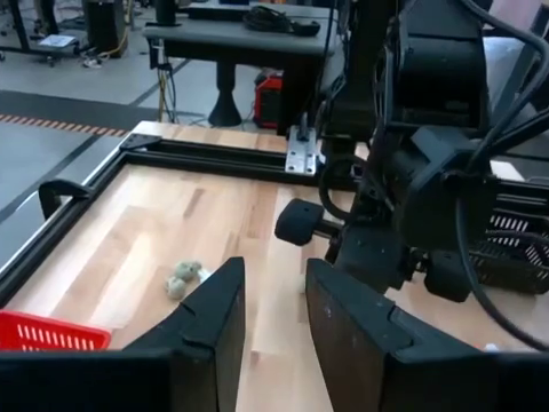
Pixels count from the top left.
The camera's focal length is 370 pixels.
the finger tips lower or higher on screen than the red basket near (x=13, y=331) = higher
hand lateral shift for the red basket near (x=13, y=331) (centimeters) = left by 22
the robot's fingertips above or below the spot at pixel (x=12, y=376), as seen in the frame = above
